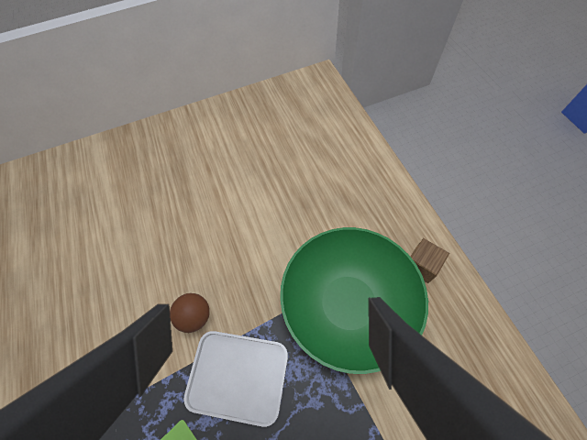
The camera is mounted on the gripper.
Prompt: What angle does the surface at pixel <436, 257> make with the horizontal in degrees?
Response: ~0 deg

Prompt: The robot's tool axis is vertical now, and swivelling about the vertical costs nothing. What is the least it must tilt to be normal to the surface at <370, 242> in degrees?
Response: ~63 deg

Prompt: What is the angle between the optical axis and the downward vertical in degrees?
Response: ~27 deg

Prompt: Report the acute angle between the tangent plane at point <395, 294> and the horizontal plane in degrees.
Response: ~40 deg

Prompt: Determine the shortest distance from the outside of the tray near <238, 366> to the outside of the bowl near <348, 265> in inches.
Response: ~1 inch

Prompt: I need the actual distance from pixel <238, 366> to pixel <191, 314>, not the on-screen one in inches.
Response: ~3 inches

